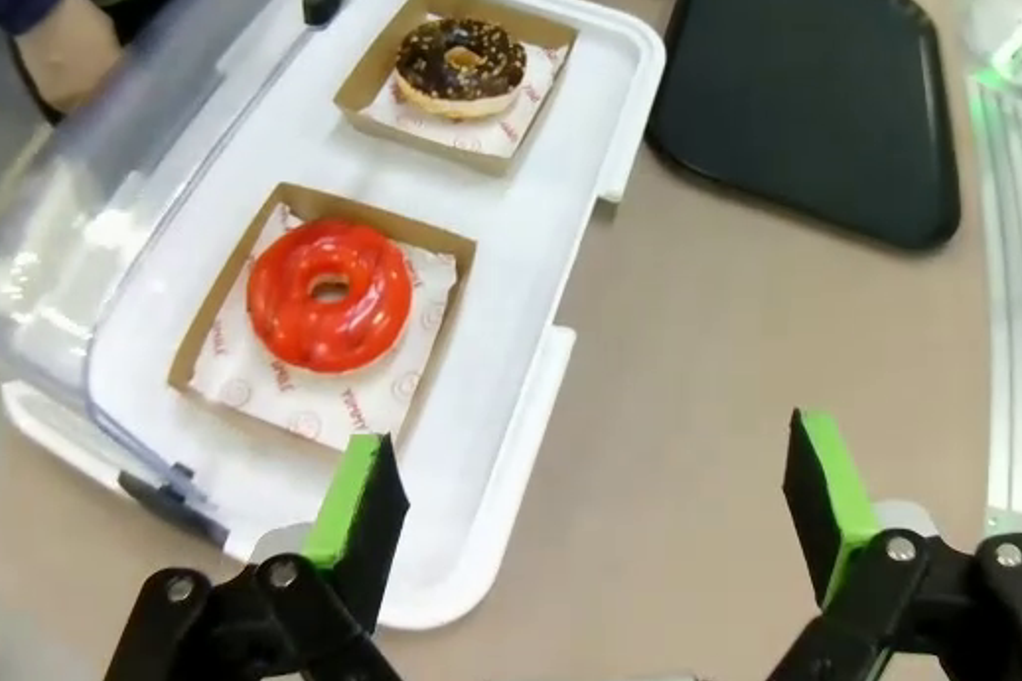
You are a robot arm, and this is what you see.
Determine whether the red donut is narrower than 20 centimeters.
yes
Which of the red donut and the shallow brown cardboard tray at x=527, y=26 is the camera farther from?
the shallow brown cardboard tray
